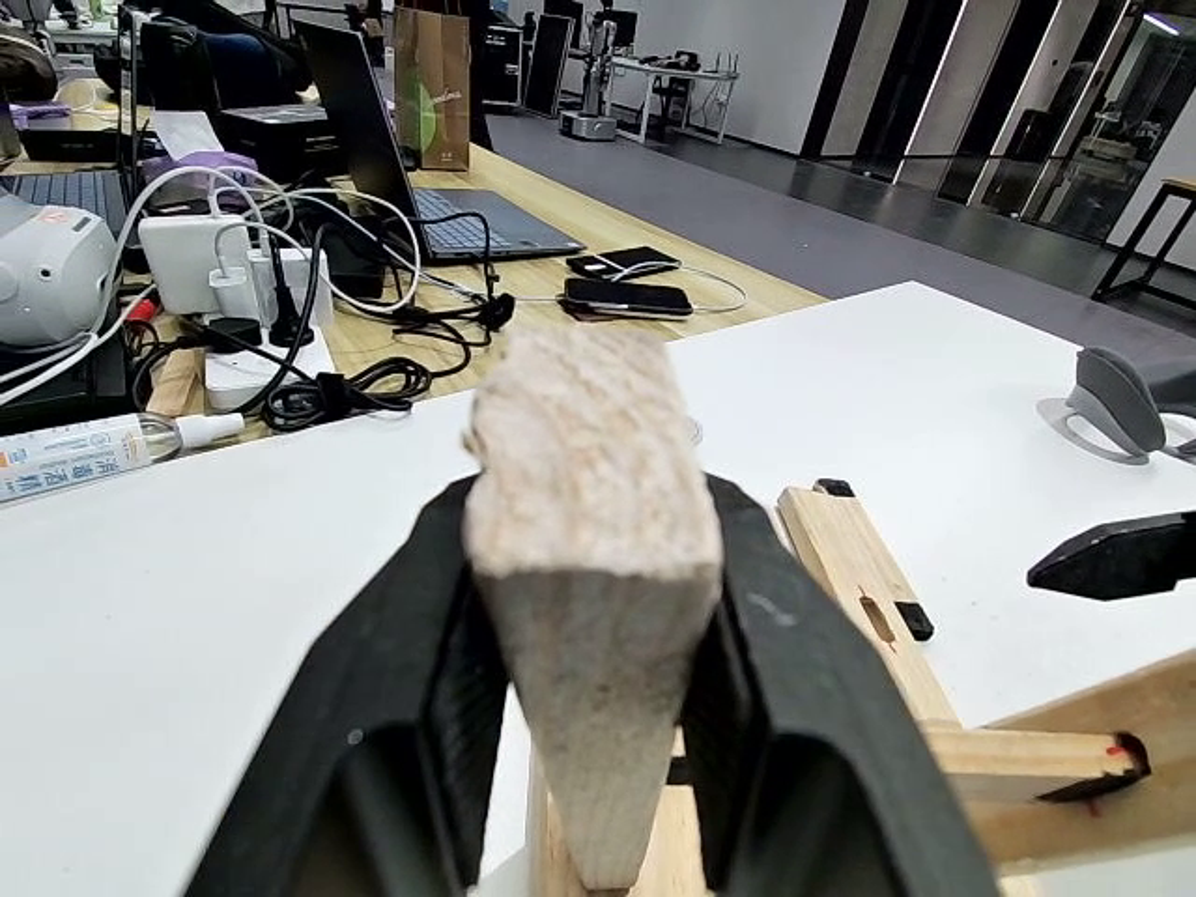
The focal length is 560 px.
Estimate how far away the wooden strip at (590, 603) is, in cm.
6.3
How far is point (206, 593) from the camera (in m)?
0.298
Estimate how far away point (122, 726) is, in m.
0.241
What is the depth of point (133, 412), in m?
0.404
